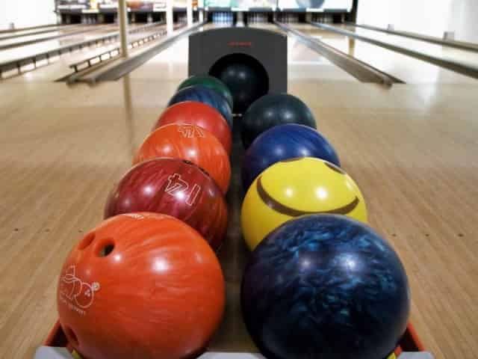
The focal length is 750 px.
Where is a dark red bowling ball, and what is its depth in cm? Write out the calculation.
Pixel: (172, 195)
Edges: (119, 182), (225, 210)
Apparent span = sqrt((225 - 119)**2 + (210 - 182)**2) = 110 px
Physical span ~ 19.7 cm
Depth = focal length * physical span / apparent span = 750 * 19.7 / 110 = 134.3 cm
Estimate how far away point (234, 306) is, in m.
1.352
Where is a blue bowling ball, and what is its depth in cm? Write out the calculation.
Pixel: (284, 149)
Edges: (243, 161), (326, 138)
Apparent span = sqrt((326 - 243)**2 + (161 - 138)**2) = 86 px
Physical span ~ 18.3 cm
Depth = focal length * physical span / apparent span = 750 * 18.3 / 86 = 159.6 cm
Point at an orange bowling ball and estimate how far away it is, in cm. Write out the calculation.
Pixel: (188, 149)
Edges: (146, 137), (230, 164)
Apparent span = sqrt((230 - 146)**2 + (164 - 137)**2) = 88 px
Physical span ~ 18.3 cm
Depth = focal length * physical span / apparent span = 750 * 18.3 / 88 = 156.0 cm
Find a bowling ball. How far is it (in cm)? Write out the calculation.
Pixel: (297, 196)
Edges: (242, 209), (354, 182)
Apparent span = sqrt((354 - 242)**2 + (209 - 182)**2) = 115 px
Physical span ~ 21.1 cm
Depth = focal length * physical span / apparent span = 750 * 21.1 / 115 = 137.6 cm
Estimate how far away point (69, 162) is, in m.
2.058
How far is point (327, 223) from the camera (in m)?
1.164
